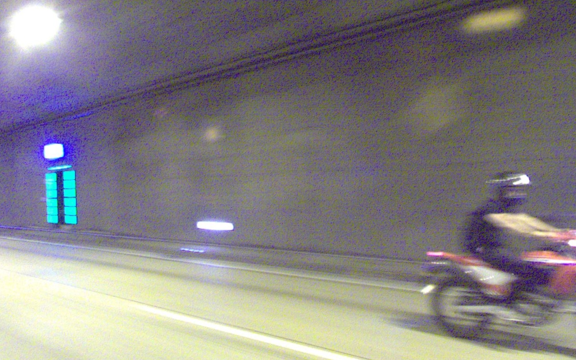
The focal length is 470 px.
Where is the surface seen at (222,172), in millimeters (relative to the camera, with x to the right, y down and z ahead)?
(-1808, -185, 13003)

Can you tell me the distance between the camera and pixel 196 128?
45.1ft

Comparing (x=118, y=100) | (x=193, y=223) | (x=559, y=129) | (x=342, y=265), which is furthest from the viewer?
(x=118, y=100)

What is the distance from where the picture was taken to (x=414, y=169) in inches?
369

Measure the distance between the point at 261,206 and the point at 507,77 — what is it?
635 centimetres

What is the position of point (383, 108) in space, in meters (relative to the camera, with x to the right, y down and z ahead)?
(1.98, -1.44, 9.79)

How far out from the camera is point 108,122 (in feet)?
55.6

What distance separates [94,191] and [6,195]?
31.2ft

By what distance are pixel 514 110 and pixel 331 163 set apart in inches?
153

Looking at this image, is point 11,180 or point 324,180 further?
point 11,180

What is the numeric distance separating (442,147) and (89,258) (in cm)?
908

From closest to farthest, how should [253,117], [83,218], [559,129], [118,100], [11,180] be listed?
[559,129] < [253,117] < [118,100] < [83,218] < [11,180]

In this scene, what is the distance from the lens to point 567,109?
7689 mm

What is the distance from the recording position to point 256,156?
477 inches

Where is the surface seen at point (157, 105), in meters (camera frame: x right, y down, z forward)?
(-4.19, -2.29, 14.98)

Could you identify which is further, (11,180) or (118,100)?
(11,180)

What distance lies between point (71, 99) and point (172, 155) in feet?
18.5

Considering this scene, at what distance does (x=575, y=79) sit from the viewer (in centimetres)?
760

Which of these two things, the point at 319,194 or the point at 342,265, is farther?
the point at 319,194

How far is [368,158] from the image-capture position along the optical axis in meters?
9.97

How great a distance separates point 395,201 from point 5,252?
449 inches

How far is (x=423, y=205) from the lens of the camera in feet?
30.3

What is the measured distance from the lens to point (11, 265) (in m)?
10.8
